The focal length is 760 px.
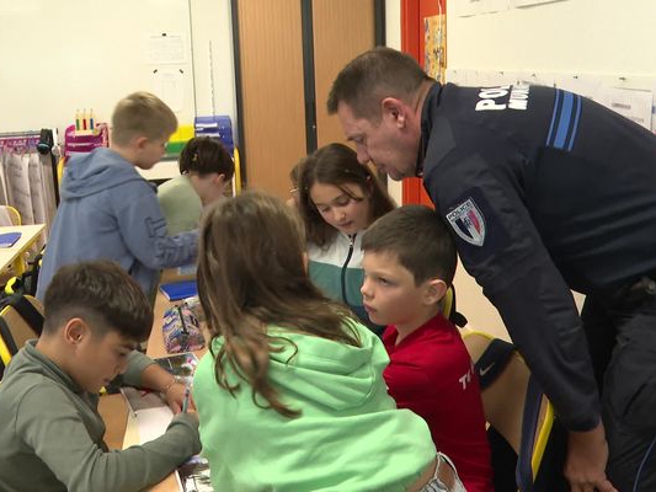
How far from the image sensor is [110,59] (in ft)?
18.8

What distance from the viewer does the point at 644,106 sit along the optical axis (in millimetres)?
2205

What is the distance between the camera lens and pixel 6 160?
5.61 m

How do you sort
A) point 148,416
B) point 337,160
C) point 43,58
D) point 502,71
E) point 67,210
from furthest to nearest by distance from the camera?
point 43,58 → point 502,71 → point 67,210 → point 337,160 → point 148,416

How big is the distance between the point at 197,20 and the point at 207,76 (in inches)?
16.8

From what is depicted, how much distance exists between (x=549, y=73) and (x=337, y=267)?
117cm

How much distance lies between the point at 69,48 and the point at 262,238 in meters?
5.03

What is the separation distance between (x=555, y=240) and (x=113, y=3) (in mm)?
5017

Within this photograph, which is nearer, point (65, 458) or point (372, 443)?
point (372, 443)

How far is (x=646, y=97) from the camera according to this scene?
2.19 metres

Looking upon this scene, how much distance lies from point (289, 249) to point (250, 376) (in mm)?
231

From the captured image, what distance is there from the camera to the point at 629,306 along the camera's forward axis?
4.75ft

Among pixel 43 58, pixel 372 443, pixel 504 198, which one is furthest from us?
pixel 43 58

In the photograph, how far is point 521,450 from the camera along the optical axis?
1.40 metres

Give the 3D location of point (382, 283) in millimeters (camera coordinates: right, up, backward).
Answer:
(119, -82, -1663)

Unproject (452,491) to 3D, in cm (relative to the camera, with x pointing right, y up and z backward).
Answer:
(21, -42, -128)

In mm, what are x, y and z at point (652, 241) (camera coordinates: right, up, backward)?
(602, 8, -1413)

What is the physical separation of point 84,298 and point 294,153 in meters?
4.22

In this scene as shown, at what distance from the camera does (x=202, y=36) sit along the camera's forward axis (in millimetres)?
5786

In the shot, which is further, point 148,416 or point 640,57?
point 640,57

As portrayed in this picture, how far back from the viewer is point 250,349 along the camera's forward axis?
3.64ft

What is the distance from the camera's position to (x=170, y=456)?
147 centimetres

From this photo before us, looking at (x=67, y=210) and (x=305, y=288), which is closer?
(x=305, y=288)
